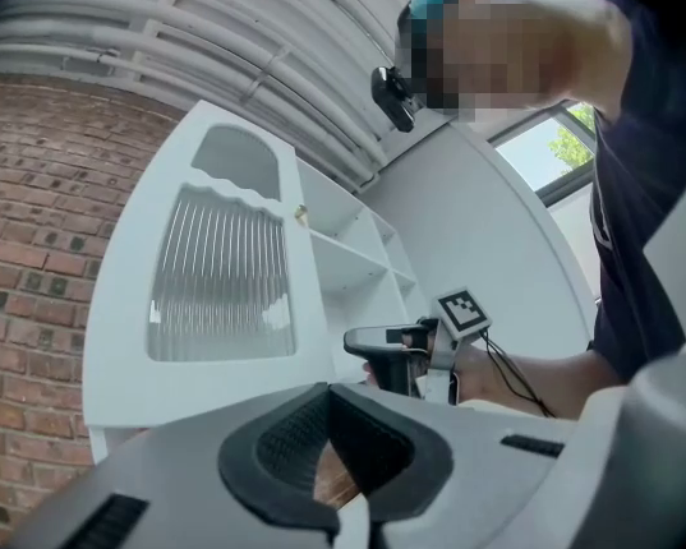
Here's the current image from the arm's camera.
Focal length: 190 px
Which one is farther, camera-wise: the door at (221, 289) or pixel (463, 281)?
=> Pixel (463, 281).
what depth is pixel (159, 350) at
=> 130 mm.
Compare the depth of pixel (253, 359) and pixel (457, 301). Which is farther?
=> Pixel (457, 301).
